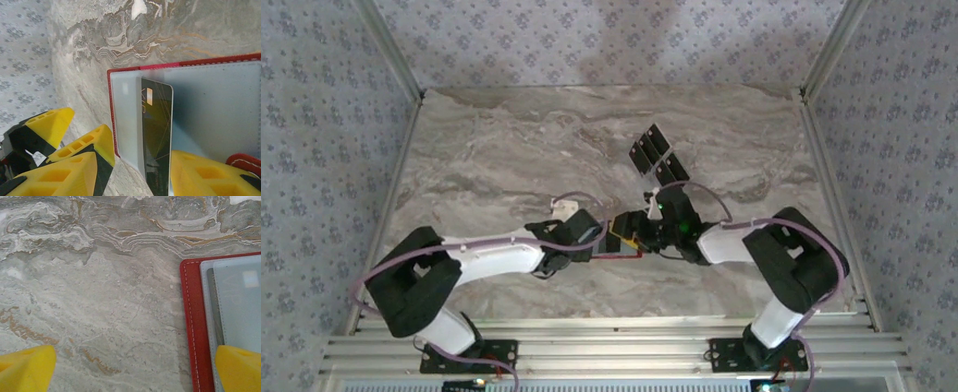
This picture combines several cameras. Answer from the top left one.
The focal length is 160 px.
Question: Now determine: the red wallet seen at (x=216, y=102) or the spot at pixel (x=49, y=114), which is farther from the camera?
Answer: The spot at pixel (x=49, y=114)

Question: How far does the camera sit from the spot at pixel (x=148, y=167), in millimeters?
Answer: 117 millimeters

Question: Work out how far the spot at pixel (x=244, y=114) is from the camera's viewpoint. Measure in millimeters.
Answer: 72 millimeters

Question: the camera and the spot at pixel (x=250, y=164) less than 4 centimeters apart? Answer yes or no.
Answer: No

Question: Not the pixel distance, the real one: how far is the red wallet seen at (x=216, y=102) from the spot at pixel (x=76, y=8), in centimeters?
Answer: 27.5 centimeters

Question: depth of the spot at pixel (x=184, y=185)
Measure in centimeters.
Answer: 6.9 centimeters

